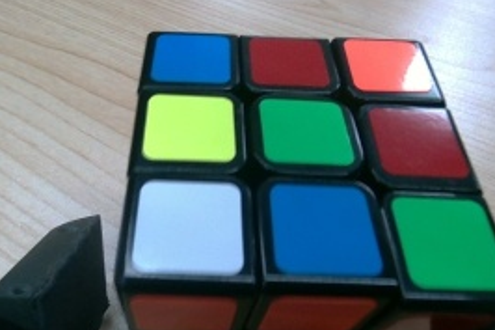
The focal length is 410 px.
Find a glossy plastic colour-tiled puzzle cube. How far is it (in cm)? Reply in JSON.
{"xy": [311, 258], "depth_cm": 5.1}
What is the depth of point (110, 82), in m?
0.16
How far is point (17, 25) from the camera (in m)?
0.17
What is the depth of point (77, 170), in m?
0.13
